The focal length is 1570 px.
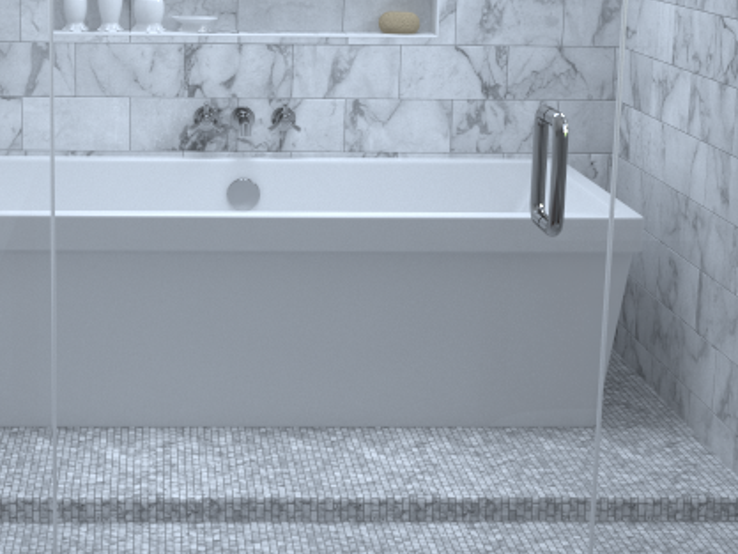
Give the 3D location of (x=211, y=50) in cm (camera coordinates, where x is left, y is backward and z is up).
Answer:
(63, -621, 91)

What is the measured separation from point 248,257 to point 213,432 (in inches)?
23.8

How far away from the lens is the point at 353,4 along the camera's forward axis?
6.41 meters

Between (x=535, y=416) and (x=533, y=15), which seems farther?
(x=533, y=15)

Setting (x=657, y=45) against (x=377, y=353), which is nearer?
(x=377, y=353)

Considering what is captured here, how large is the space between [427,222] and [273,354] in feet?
2.30

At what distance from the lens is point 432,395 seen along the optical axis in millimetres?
5442

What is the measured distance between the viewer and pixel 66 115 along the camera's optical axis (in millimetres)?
6156

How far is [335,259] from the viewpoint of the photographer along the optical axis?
5.40 metres

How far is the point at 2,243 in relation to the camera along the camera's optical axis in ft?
17.6

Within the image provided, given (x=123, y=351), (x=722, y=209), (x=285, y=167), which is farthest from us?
(x=285, y=167)

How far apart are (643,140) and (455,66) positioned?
787 millimetres

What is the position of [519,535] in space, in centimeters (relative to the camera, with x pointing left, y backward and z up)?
(-46, -502, -80)

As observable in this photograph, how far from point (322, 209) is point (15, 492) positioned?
177 centimetres

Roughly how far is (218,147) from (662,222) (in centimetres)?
172

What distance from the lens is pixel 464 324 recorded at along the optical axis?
216 inches

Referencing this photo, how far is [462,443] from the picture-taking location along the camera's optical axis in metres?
5.36

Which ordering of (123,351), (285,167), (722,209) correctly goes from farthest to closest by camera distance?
(285,167) → (722,209) → (123,351)

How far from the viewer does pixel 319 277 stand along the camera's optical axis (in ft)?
17.7

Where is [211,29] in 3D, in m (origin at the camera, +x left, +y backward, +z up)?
(0.64, -6.33, 1.01)

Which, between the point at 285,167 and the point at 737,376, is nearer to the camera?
the point at 737,376

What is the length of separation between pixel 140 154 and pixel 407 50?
3.78 feet

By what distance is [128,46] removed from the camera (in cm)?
620
